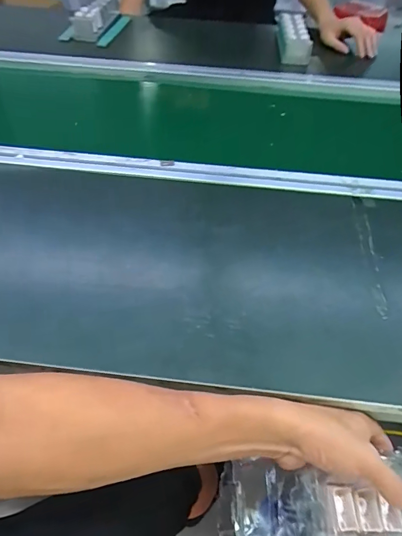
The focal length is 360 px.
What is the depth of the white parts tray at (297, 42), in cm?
83.8
